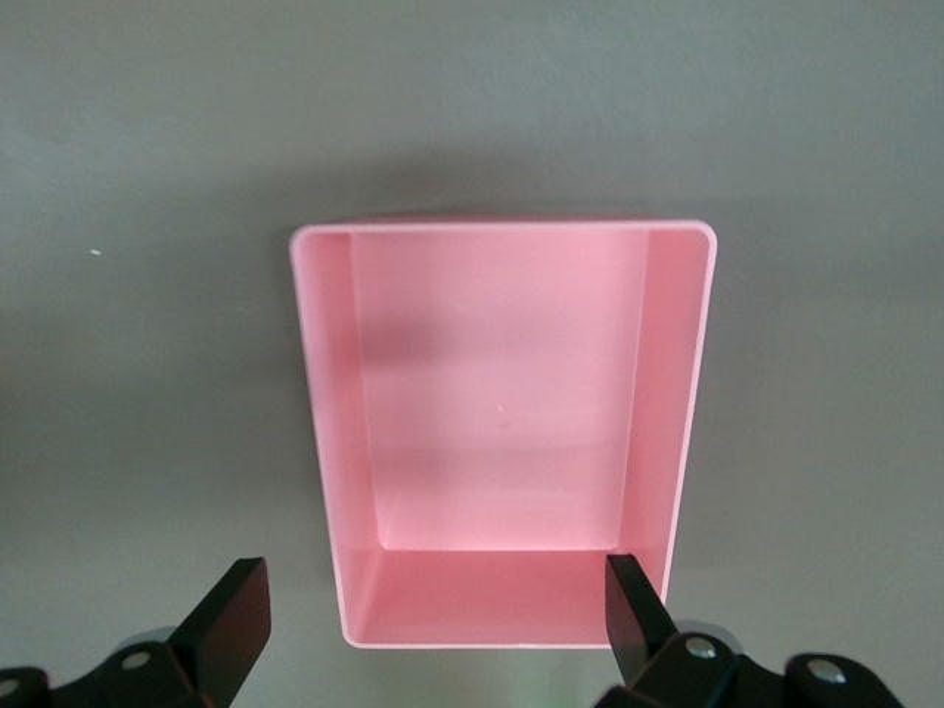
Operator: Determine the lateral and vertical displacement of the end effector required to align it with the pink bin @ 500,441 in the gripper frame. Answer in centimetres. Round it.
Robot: right 4 / down 5
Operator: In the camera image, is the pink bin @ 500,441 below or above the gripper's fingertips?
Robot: above
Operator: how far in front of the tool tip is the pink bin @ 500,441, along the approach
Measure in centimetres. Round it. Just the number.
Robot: 31
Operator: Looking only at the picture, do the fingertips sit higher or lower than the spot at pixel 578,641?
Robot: higher
